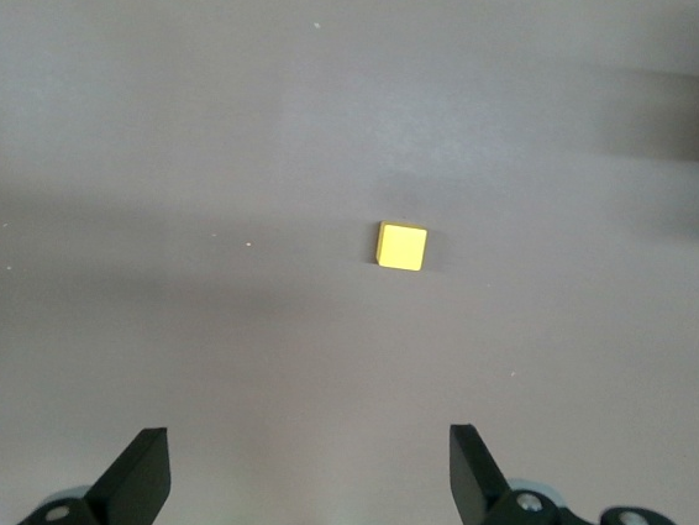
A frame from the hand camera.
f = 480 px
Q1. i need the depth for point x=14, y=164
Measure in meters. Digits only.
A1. 0.582

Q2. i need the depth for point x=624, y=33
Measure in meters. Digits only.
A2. 0.563

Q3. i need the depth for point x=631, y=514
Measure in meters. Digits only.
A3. 0.096

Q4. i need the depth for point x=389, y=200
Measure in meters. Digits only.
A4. 0.597

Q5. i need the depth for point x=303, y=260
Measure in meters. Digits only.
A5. 0.610

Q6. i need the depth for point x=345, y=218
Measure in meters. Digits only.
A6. 0.600

